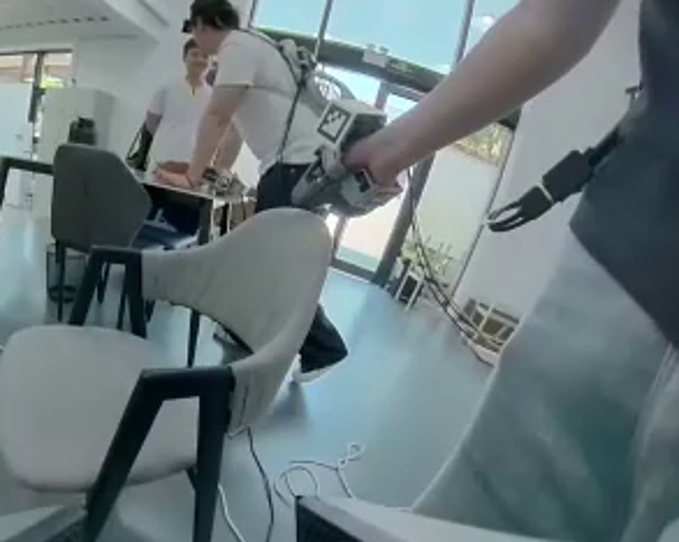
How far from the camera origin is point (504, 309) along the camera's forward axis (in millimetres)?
4679

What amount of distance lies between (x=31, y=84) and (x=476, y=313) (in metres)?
7.438

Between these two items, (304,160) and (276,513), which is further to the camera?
(304,160)

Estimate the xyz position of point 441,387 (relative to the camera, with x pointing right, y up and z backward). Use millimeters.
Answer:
(738, -780, -2493)

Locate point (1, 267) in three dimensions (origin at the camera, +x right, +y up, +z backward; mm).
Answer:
(-2084, 112, -1534)

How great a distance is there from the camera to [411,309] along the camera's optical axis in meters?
4.635

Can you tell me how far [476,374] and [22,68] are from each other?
7590mm

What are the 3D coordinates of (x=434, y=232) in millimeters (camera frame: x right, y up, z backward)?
(1247, 503, -4935)

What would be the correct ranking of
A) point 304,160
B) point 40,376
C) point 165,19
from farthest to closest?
point 165,19 → point 304,160 → point 40,376

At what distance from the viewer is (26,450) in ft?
0.956

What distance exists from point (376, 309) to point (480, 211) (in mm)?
2106

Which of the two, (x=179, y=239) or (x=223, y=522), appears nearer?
(x=223, y=522)

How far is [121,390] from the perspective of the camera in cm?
50.9

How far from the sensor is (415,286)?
15.350 feet

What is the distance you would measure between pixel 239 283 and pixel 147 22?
15.353 feet

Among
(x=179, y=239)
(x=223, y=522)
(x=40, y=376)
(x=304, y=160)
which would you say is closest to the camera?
(x=40, y=376)

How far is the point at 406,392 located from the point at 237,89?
73.39 inches

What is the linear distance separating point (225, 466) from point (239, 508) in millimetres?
168

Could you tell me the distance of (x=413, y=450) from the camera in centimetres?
159.8

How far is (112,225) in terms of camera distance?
1148 mm

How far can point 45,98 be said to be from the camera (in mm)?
3634

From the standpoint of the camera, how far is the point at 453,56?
4.399 m

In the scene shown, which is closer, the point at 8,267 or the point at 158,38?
the point at 8,267
